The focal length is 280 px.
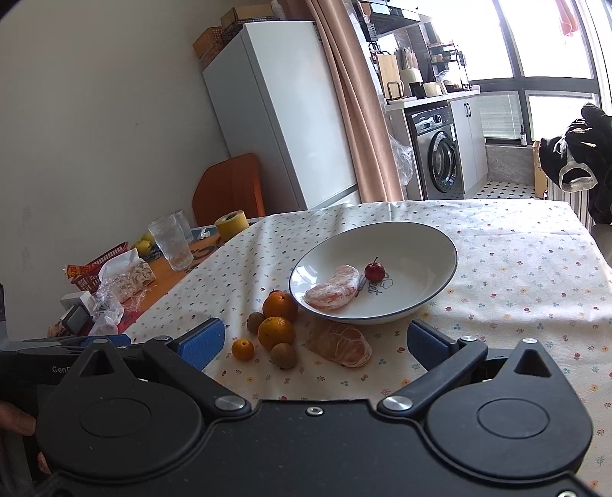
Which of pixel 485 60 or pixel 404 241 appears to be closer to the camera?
pixel 404 241

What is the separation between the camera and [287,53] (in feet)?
3.214

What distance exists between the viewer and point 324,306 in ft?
1.019

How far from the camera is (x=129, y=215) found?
1.177 metres

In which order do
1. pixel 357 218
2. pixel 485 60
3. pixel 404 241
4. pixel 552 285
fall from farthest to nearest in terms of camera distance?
pixel 485 60 > pixel 357 218 > pixel 404 241 > pixel 552 285

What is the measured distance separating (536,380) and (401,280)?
0.291m

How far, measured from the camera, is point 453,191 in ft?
6.205

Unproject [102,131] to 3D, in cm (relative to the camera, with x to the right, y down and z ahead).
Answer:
(-102.7, -58.8, 100.0)

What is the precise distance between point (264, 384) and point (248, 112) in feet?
3.876

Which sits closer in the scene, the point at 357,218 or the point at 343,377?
the point at 343,377

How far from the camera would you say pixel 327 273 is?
389 millimetres

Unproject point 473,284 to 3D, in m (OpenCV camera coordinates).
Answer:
(0.184, 0.037, 0.294)

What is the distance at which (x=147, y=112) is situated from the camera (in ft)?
3.703

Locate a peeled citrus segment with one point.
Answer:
[332, 292]

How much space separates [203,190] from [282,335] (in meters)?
1.278

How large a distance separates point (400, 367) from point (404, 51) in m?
2.783

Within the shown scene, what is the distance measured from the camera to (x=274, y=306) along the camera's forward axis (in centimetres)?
32.5

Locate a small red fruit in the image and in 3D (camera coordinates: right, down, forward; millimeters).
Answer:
(374, 271), at (73, 23, 346)

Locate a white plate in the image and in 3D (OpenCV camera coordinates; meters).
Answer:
[413, 252], at (0.132, -0.001, 0.366)

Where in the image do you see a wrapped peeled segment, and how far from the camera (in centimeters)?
[340, 343], 26.4 centimeters

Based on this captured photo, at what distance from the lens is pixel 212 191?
134.5 centimetres
